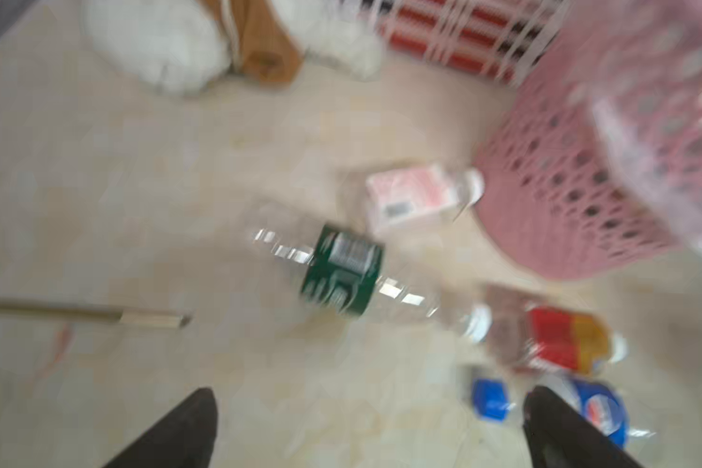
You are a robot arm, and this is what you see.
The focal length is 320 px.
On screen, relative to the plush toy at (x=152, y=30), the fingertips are lower.
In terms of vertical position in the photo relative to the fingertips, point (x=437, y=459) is further down.
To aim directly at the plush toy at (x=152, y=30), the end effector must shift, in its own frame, up.
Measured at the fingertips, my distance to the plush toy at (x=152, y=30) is 337 mm.
